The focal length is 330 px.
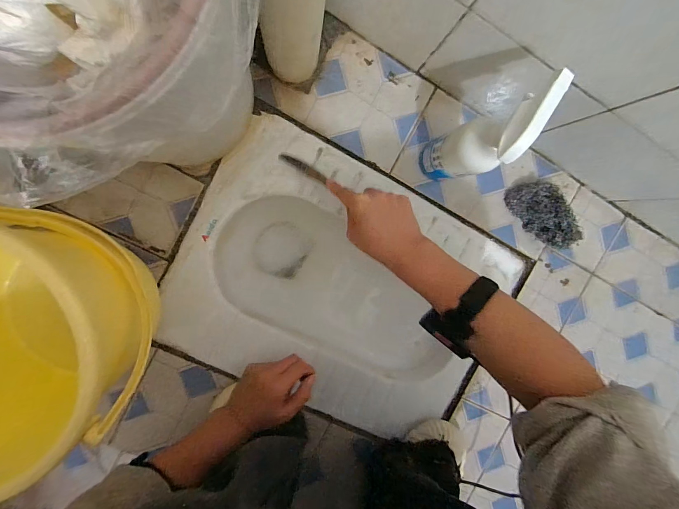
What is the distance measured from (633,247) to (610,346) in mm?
181

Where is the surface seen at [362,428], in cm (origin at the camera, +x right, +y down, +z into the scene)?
(3.9, 29.0, 55.0)

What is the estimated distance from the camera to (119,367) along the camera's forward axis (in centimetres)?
36.4

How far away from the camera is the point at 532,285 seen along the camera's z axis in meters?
0.568

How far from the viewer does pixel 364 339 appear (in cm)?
63.6

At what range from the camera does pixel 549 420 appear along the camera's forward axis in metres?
0.275

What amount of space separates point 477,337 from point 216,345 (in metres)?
0.382

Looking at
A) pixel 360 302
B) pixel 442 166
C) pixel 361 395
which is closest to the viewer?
pixel 442 166

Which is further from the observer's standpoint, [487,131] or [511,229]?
[511,229]

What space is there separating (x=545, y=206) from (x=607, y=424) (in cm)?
35.7

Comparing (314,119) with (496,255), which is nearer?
(314,119)

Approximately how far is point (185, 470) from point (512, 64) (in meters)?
0.609

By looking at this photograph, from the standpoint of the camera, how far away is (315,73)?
1.607 feet

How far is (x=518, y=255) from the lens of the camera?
1.833 feet

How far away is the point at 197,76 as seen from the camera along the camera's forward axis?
214 millimetres

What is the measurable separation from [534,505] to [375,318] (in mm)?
392

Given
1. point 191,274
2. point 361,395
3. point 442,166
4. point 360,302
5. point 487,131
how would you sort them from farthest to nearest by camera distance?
point 360,302 → point 361,395 → point 191,274 → point 442,166 → point 487,131

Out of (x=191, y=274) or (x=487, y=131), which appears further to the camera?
(x=191, y=274)

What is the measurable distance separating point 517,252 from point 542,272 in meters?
0.058

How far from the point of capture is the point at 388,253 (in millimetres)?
396

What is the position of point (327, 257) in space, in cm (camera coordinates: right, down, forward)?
(-2.4, 0.6, 66.4)

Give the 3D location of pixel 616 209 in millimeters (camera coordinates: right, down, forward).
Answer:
(472, -76, 565)

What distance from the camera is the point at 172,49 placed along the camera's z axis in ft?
0.645
